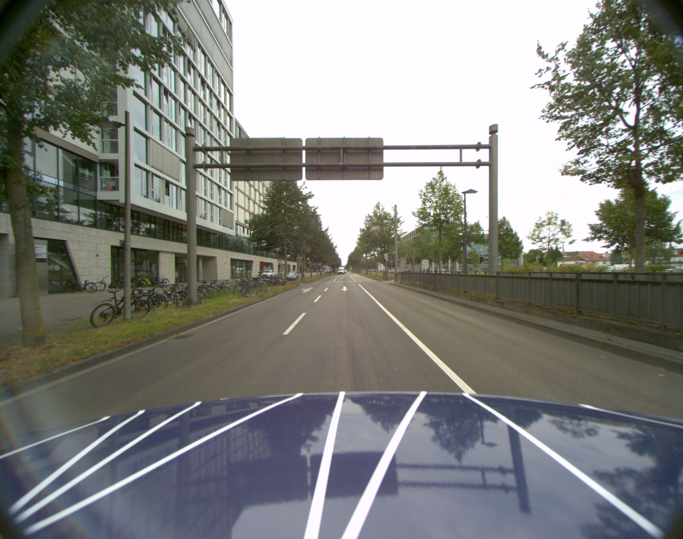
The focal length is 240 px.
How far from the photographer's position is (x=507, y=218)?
43.3 metres

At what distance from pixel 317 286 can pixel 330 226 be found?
2125 cm

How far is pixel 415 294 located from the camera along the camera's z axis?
1475 centimetres

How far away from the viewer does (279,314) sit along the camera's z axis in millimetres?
9454

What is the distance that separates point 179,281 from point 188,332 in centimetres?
2946

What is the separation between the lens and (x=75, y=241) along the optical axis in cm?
1684

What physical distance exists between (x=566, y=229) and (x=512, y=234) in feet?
40.4

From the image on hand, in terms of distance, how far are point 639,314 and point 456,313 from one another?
4.58m

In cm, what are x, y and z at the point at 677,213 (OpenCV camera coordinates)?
(3025, -534, 2170)

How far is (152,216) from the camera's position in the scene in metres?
23.9

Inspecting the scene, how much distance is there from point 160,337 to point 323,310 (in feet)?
17.9

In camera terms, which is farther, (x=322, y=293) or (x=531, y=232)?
(x=531, y=232)

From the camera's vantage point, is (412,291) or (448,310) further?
(412,291)

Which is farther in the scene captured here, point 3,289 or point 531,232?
point 531,232

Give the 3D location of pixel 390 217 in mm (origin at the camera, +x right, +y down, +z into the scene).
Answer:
(6391, -7298, 31894)

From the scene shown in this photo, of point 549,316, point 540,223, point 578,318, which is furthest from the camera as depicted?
point 540,223

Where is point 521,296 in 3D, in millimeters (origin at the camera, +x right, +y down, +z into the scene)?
(5304, 720, 7106)

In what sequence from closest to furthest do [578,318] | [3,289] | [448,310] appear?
1. [578,318]
2. [448,310]
3. [3,289]

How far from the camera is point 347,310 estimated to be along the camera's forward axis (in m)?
9.78

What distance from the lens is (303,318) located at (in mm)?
8540

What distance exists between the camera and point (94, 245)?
18.2 m

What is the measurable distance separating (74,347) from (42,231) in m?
17.0

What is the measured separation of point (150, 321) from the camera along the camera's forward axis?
8017 mm
